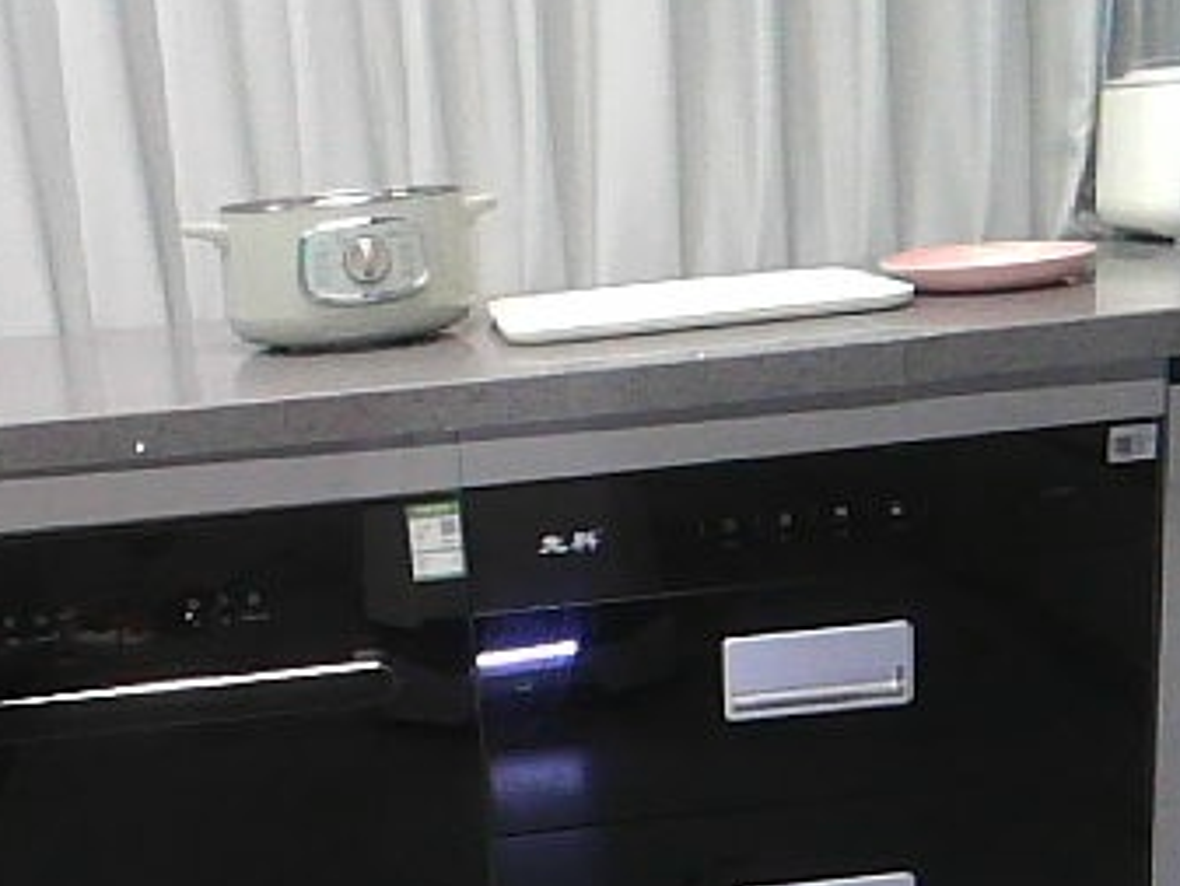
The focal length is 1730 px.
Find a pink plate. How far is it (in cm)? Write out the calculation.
Position in the image: (992, 264)
Endpoints: (891, 273), (1090, 263)
Size in the image = sqrt((1090 - 891)^2 + (273 - 263)^2) = 199 px
Actual size: about 17.6 cm
Distance from the camera = focal length * actual size / size in the image = 1730 * 17.6 / 199 = 153.0 cm
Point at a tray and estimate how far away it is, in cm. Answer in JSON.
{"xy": [705, 302], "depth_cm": 167.7}
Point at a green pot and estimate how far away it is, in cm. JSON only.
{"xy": [351, 264], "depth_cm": 156.0}
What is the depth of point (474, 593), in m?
1.450
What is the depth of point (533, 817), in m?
1.515
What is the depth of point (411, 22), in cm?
189.4
